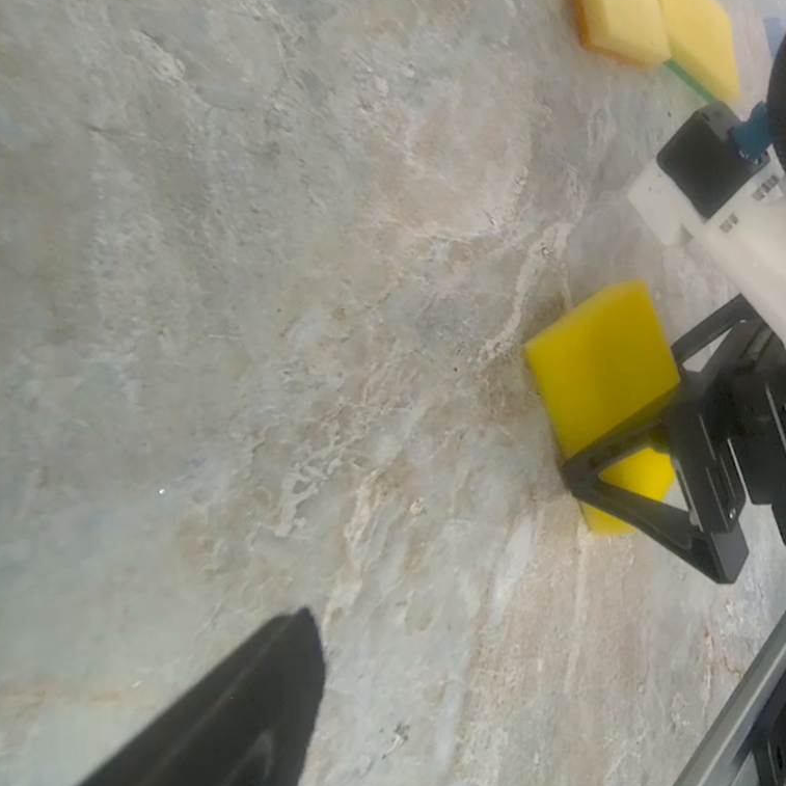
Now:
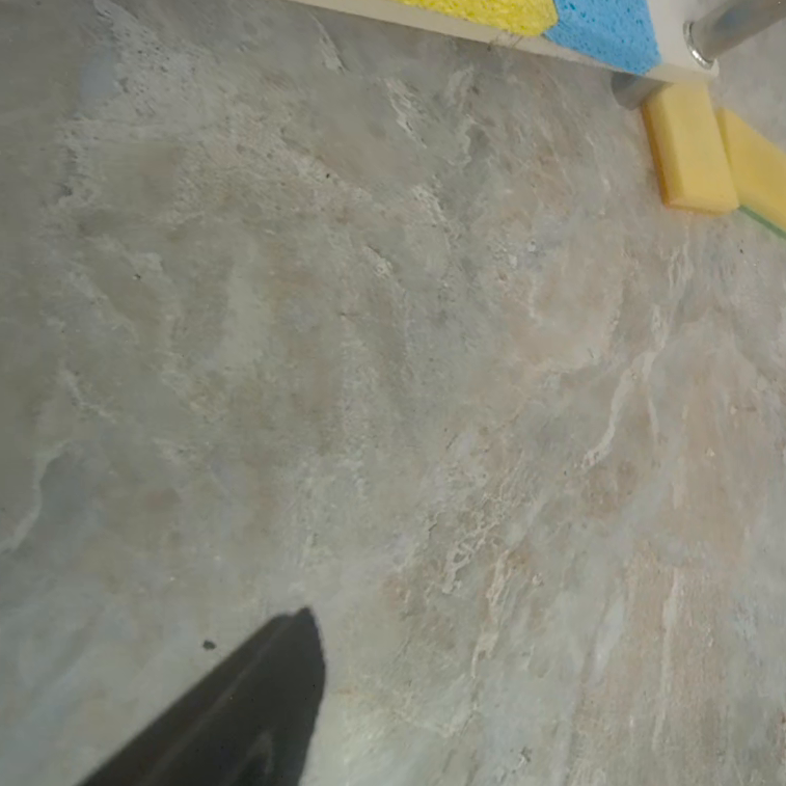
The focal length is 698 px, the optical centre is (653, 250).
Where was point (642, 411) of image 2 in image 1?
[554, 293]
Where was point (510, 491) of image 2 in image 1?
[378, 393]
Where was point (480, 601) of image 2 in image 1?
[334, 542]
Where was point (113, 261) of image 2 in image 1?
out of view
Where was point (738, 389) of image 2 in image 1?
[664, 272]
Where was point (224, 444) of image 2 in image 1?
out of view
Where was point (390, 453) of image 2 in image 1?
[186, 342]
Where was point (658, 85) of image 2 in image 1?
out of view
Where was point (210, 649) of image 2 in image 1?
out of view
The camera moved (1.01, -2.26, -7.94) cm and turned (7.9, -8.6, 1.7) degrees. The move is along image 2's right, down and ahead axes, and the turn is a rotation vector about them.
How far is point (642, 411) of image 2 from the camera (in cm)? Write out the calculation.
In image 1: (554, 293)
Lens distortion: small, but non-square pixels can throw off triangulation
Depth by eye ≈ 39.5 cm
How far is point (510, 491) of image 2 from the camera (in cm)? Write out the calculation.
In image 1: (378, 393)
Lens distortion: small, but non-square pixels can throw off triangulation
Depth by eye ≈ 30.8 cm
